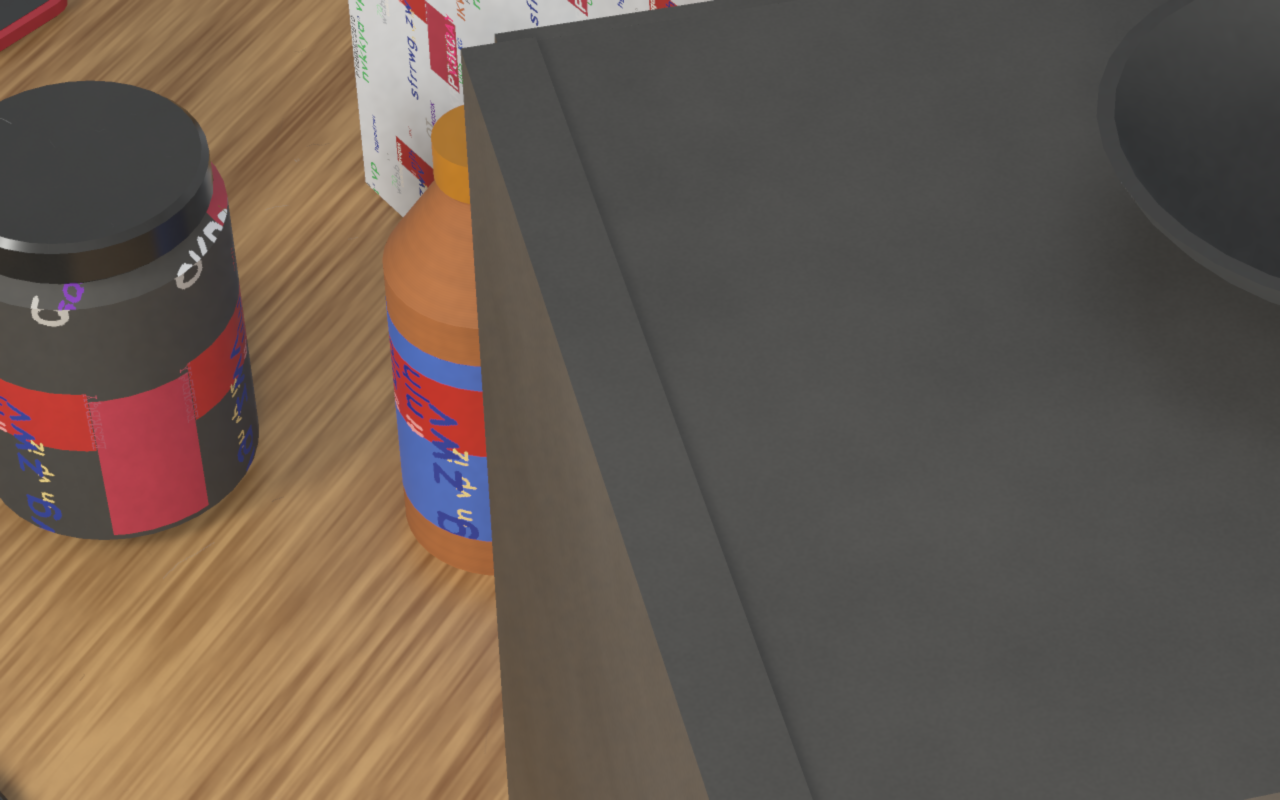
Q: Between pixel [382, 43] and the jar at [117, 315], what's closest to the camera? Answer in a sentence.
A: The jar at [117, 315] is nearer.
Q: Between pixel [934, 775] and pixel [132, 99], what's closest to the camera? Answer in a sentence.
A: Pixel [934, 775] is nearer.
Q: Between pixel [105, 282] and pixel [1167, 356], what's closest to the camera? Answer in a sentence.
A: Pixel [1167, 356] is nearer.
